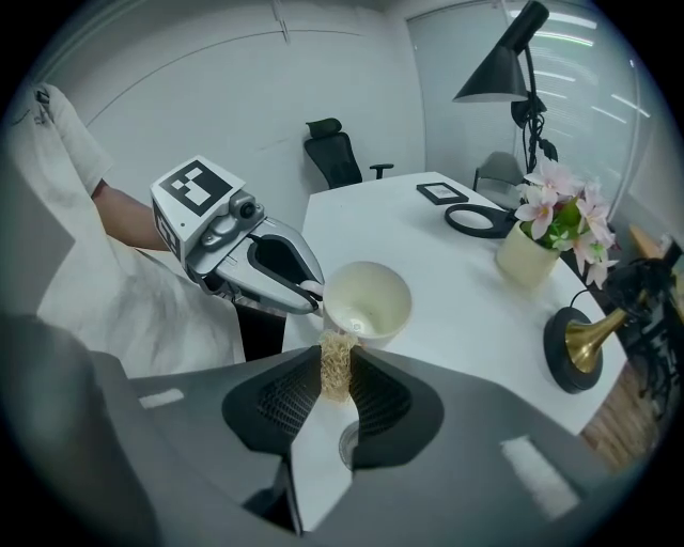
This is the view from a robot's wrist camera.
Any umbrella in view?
Nope.
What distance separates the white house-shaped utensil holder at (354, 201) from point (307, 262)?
No white house-shaped utensil holder in this image.
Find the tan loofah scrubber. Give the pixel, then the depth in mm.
(336, 365), 85 millimeters
